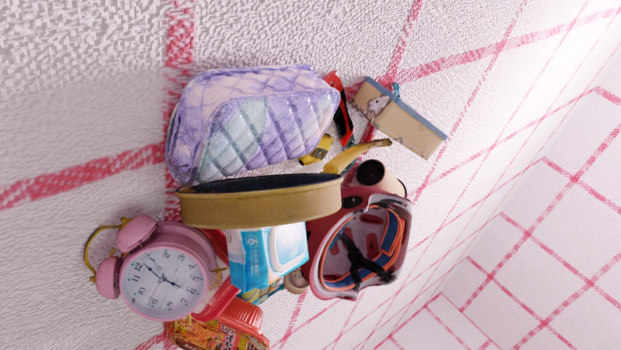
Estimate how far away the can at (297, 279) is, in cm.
93.8
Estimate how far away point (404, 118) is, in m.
0.69
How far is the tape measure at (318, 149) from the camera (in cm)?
70.2
